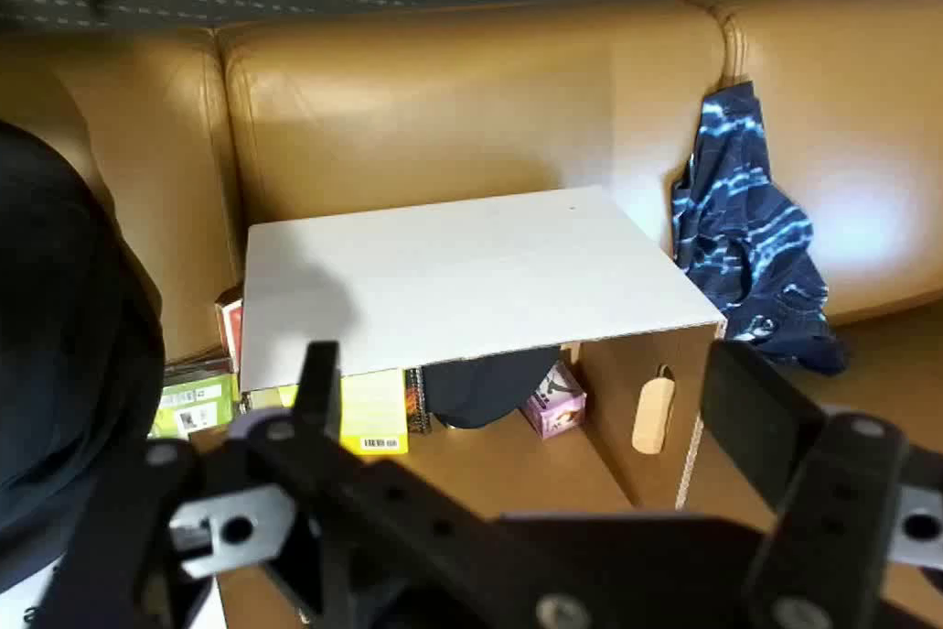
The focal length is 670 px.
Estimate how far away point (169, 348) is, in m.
0.755
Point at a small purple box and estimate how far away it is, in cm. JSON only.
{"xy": [557, 403], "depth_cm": 82.4}
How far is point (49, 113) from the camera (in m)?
0.620
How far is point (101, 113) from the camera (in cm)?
63.6
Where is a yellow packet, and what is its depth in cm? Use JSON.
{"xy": [374, 409], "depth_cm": 76.2}
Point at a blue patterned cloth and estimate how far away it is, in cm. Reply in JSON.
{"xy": [754, 236], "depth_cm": 88.0}
